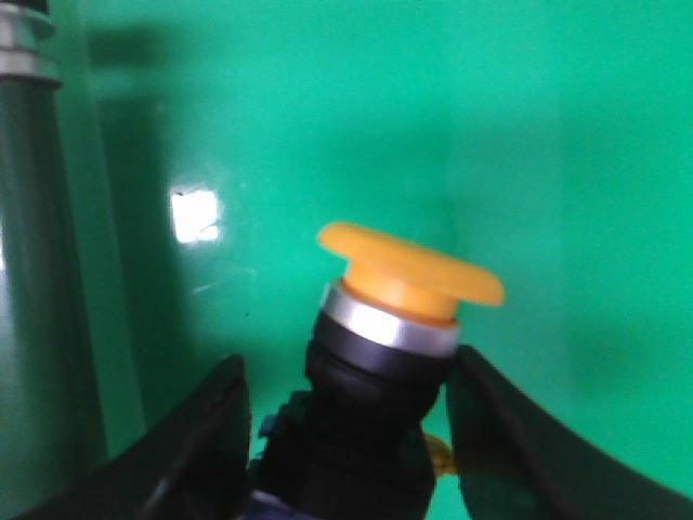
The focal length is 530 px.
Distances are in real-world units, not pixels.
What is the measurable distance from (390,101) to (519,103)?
0.041m

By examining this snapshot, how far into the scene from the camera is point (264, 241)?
0.538 feet

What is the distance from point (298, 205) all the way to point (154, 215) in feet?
0.141

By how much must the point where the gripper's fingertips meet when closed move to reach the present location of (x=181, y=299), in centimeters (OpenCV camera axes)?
(-5.2, -1.6, 4.4)

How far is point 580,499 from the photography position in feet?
0.208

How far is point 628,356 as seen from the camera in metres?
0.180

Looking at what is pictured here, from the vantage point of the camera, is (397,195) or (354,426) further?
(397,195)

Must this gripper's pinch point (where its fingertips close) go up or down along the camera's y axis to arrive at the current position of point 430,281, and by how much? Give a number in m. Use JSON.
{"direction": "up", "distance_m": 0.026}

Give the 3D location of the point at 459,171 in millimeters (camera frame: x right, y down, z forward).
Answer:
(35, -24, 168)

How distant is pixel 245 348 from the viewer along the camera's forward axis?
16.5 cm

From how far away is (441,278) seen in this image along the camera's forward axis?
9.3cm

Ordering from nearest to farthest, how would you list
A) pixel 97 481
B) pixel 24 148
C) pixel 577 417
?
pixel 97 481 → pixel 24 148 → pixel 577 417

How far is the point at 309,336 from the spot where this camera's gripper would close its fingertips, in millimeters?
52

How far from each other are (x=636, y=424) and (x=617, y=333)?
0.033 meters

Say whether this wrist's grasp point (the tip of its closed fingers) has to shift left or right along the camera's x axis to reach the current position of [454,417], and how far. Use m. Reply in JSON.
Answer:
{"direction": "right", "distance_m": 0.021}

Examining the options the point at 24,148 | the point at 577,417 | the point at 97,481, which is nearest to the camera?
the point at 97,481

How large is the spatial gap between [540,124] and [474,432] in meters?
0.110

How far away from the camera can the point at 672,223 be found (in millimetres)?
177

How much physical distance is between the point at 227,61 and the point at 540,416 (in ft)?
0.423

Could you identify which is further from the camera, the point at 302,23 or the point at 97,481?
the point at 302,23

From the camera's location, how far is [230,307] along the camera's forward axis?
164 mm

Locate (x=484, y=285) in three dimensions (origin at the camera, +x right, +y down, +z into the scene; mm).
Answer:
(25, 7, 98)

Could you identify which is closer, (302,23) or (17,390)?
(17,390)

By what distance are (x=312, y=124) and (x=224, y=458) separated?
0.337 ft

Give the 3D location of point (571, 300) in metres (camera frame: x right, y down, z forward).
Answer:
(0.073, 0.017, 0.176)

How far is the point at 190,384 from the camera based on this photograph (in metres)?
0.163

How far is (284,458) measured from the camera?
0.300 ft
